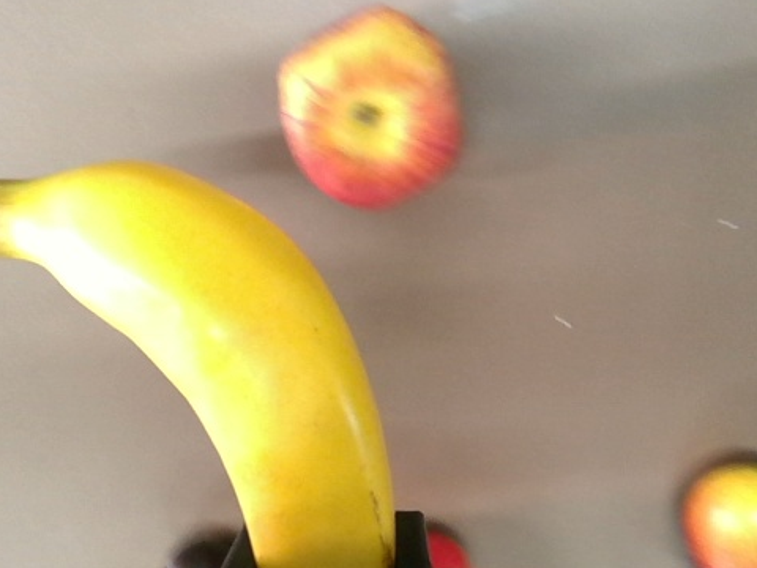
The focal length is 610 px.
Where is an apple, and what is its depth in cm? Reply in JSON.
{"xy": [366, 95], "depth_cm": 21.8}
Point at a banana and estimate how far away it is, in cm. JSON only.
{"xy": [188, 270], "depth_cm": 12.2}
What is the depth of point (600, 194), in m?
0.28
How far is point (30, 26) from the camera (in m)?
0.26
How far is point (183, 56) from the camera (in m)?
0.26
